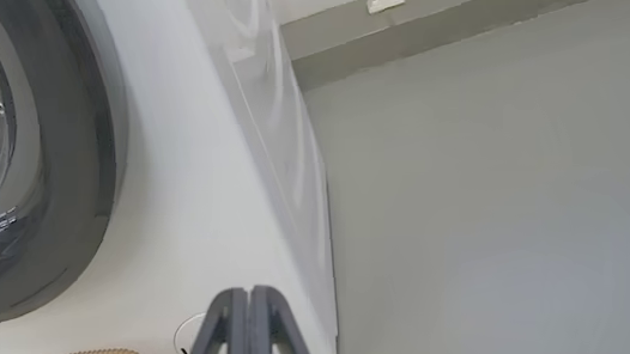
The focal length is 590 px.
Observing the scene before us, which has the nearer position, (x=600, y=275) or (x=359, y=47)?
(x=600, y=275)

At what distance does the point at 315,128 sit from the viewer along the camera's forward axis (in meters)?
1.046

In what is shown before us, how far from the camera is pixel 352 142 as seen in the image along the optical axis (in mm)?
976

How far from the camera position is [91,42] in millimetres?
364

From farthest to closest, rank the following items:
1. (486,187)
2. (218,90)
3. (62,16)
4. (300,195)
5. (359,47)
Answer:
1. (359,47)
2. (486,187)
3. (300,195)
4. (218,90)
5. (62,16)

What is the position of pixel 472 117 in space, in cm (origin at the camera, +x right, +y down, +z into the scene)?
(22.8, -8.6, 92.4)

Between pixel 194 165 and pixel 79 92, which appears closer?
pixel 79 92

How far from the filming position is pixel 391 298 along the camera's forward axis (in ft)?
2.187

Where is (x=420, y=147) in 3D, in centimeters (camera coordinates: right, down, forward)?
(15.1, -4.1, 90.2)

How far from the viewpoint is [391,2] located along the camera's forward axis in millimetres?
1142

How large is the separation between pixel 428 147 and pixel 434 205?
0.137 metres

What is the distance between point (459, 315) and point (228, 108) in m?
0.336

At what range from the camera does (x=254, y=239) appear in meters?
0.498

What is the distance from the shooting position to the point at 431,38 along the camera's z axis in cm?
112.9

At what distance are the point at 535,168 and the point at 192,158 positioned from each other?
0.492 meters

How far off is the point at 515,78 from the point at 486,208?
32.2cm

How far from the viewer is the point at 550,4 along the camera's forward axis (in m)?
1.113

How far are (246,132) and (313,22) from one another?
2.575ft

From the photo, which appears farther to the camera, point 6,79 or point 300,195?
point 300,195

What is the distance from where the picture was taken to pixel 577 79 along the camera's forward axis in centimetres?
91.6

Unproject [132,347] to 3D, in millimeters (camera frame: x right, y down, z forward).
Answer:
(-184, 173, 573)

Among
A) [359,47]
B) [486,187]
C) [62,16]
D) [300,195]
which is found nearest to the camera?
[62,16]

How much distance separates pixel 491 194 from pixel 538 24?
1.574 ft
